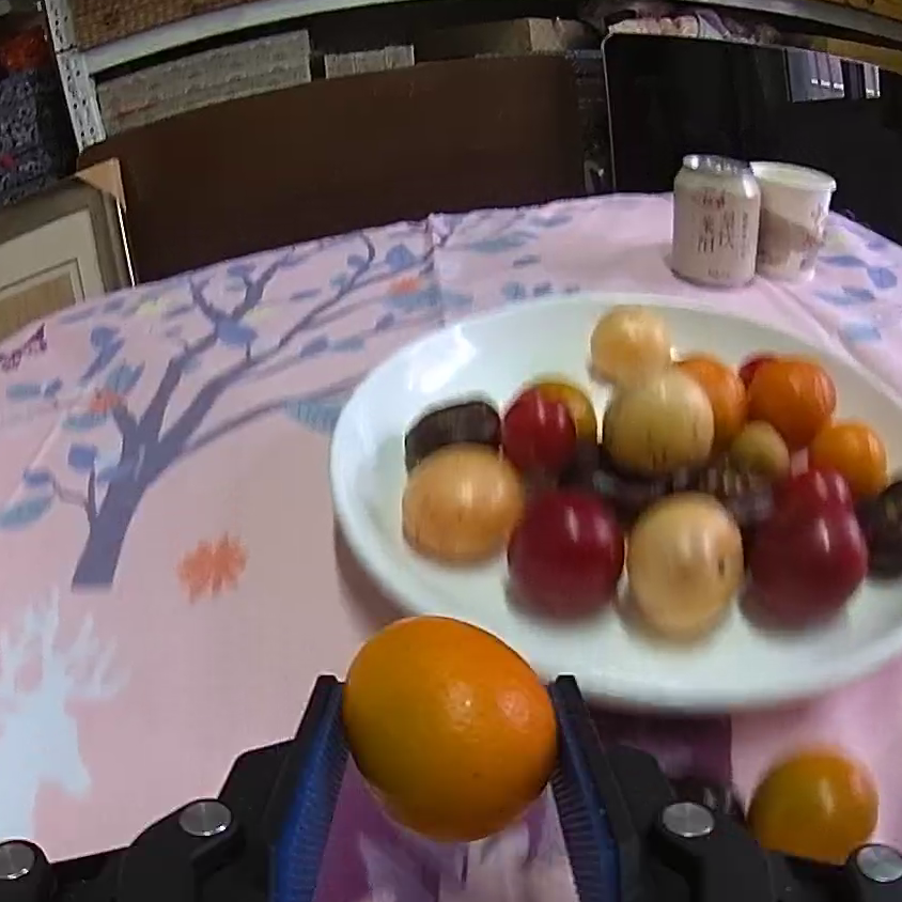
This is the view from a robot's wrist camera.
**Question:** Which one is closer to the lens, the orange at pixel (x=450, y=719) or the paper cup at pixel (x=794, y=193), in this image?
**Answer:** The orange.

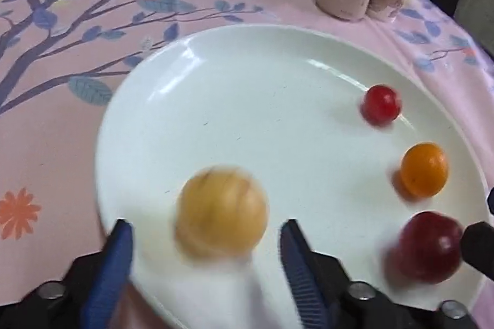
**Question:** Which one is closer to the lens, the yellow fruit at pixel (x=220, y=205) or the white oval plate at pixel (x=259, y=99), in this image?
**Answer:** The yellow fruit.

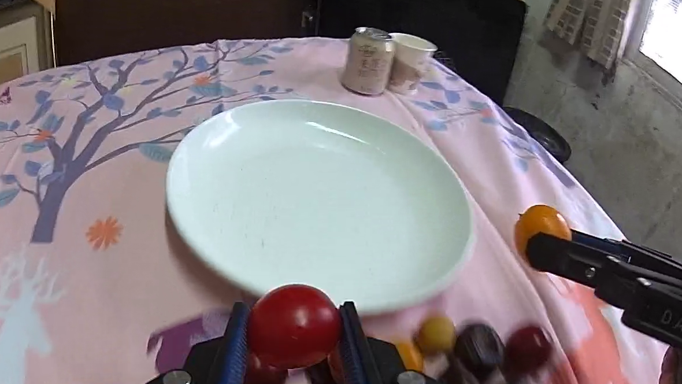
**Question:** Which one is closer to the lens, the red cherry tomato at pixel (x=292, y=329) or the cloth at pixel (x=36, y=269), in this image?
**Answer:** The red cherry tomato.

